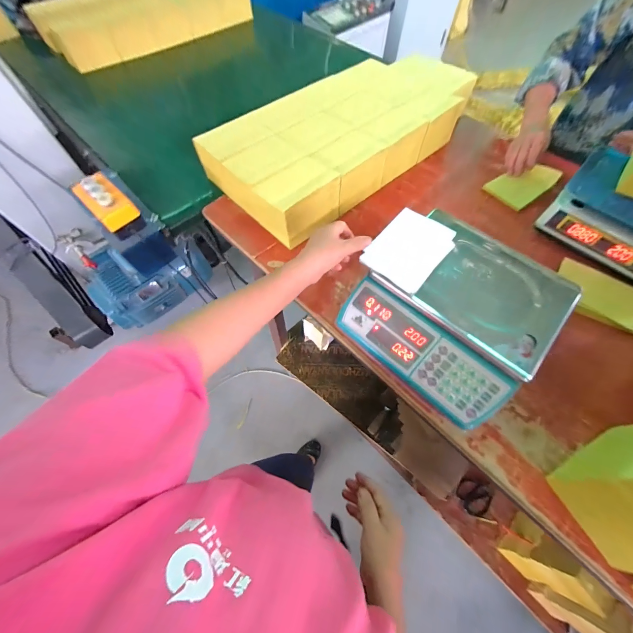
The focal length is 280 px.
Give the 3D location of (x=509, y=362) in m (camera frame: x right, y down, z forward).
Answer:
(0.285, 0.067, 0.410)

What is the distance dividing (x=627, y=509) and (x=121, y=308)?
1.425 metres

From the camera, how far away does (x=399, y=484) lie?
1.127m

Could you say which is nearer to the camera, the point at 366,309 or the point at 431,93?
the point at 366,309

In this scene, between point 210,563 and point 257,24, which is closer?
point 210,563

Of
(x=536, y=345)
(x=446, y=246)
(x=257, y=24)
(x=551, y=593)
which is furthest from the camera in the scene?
(x=257, y=24)

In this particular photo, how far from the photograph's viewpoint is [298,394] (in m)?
1.327

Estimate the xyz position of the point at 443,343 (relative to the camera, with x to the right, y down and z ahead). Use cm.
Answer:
(20.7, 4.5, 45.4)

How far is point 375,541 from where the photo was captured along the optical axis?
0.378 meters

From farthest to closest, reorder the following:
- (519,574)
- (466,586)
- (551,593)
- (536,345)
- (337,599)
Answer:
(466,586)
(519,574)
(551,593)
(536,345)
(337,599)

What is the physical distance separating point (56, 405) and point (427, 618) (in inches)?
55.05

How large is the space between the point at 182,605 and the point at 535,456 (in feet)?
1.724

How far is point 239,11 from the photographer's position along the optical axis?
1.201m

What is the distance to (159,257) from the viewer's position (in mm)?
692

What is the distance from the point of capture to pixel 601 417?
0.473m

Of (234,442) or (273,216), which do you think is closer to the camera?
(273,216)

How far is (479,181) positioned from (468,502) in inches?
36.76

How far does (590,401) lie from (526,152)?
62.9cm

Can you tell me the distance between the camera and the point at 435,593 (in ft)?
3.326

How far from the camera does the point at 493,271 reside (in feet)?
1.611

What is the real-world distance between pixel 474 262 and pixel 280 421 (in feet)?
3.585

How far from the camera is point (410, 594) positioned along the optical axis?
1.005 m

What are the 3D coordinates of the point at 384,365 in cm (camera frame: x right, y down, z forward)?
(12.1, 8.7, 49.5)
